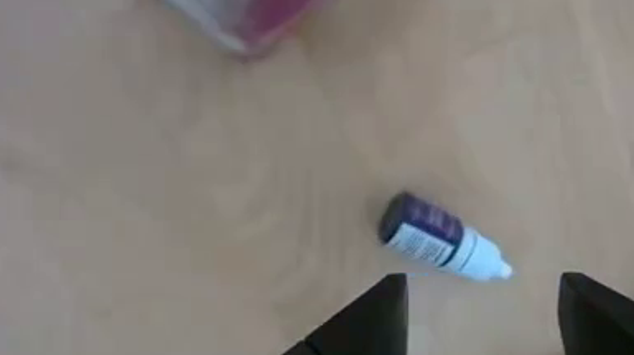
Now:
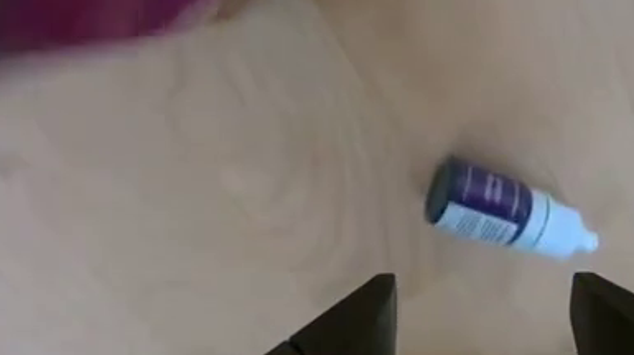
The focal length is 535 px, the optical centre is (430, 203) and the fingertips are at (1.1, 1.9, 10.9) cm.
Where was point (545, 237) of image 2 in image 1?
[471, 262]
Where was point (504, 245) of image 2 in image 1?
[439, 266]
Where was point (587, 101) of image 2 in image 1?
[503, 158]
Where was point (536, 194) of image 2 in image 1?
[465, 225]
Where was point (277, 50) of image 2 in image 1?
[275, 97]
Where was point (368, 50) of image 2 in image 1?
[345, 104]
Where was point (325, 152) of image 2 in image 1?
[301, 179]
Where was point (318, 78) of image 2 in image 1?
[304, 121]
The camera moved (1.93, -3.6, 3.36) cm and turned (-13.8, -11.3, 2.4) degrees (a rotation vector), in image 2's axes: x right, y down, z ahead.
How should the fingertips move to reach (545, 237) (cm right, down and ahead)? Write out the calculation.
In image 1: (471, 262)
Lens distortion: small
Corrected for the turn = (471, 262) rotated by (13.8, 11.3, -2.4) degrees = (581, 128)
Parallax in y = 128 - 237 = -109 px
Pixels from centre = 128 - 203 = -75 px
Depth = (focal length · move down - pixels from centre · move ahead) / parallax = (535 · (-3.6) - (-75) · 3.36) / (-109) = (-1926 - (-252)) / (-109) = -1674 / (-109) = 15.4 cm
Right of the camera = (x - centre x) · depth / focal length = (545 - 430) · 15.4 / 535 = 3.3 cm
Down from the camera = (y - centre y) · depth / focal length = (237 - 203) · 15.4 / 535 = 1.0 cm
Offset = (right, down, depth) - fingertips = (3.3, 1.0, 15.4) - (1.1, 1.9, 10.9) = (2.2, -0.9, 4.5) cm
Between the fingers? no
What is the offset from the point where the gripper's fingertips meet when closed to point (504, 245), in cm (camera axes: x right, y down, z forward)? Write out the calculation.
In image 1: (439, 266)
Lens distortion: small
Corrected for the turn = (439, 266) rotated by (13.8, 11.3, -2.4) degrees = (547, 133)
Parallax in y = 133 - 245 = -112 px
Pixels from centre = 133 - 203 = -70 px
Depth = (focal length · move down - pixels from centre · move ahead) / parallax = (535 · (-3.6) - (-70) · 3.36) / (-112) = (-1926 - (-235.2)) / (-112) = -1690.8 / (-112) = 15.1 cm
Right of the camera = (x - centre x) · depth / focal length = (504 - 430) · 15.1 / 535 = 2.1 cm
Down from the camera = (y - centre y) · depth / focal length = (245 - 203) · 15.1 / 535 = 1.2 cm
Offset = (right, down, depth) - fingertips = (2.1, 1.2, 15.1) - (1.1, 1.9, 10.9) = (1.0, -0.7, 4.2) cm
Between the fingers? no
